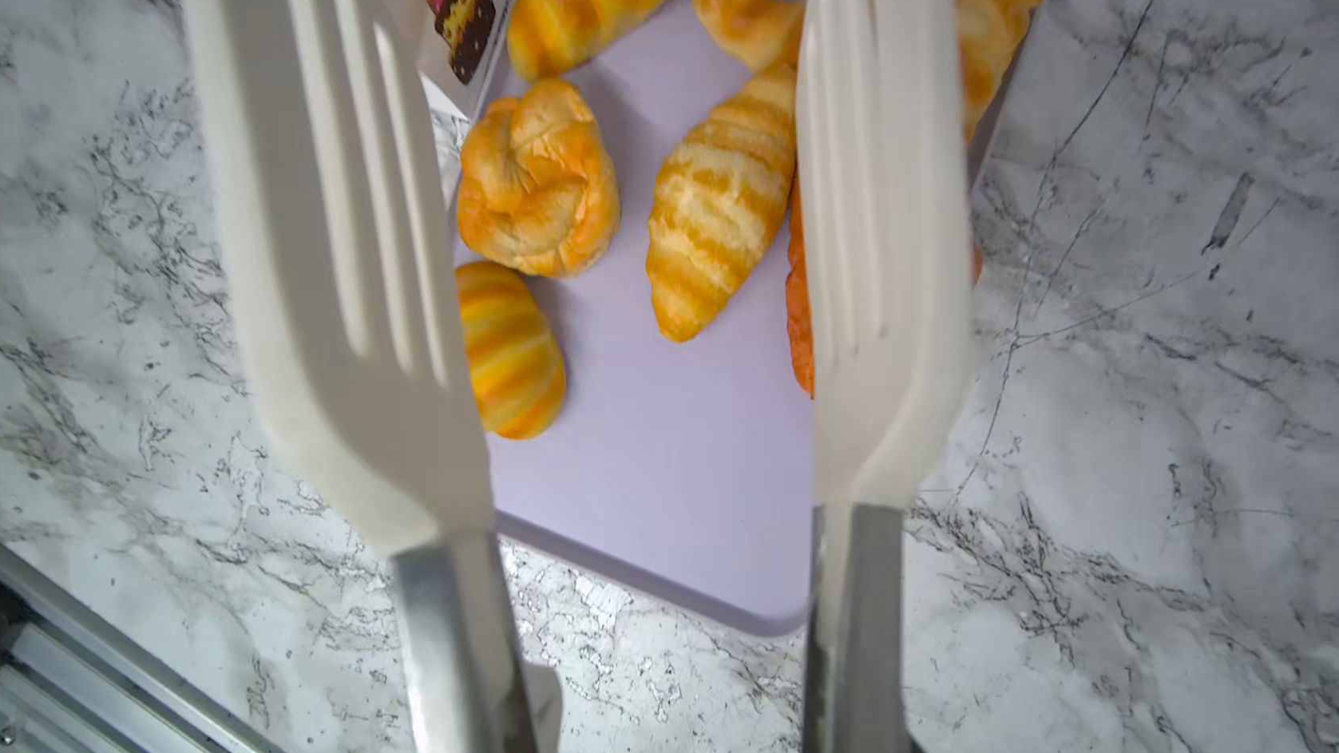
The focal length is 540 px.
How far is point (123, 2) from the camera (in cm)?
31.3
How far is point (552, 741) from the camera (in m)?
0.08
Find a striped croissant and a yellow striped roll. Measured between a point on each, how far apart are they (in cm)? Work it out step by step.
Striped croissant: pixel (725, 176), depth ≈ 25.7 cm
Yellow striped roll: pixel (512, 346), depth ≈ 26.9 cm
Offset in the image plane ≈ 13.0 cm
Depth offset = 26.9 − 25.7 = 1.2 cm
Total distance = √(offset in the image plane² + depth offset²) = √(13.0² + 1.2²) = 13.1 cm
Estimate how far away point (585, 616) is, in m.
0.32
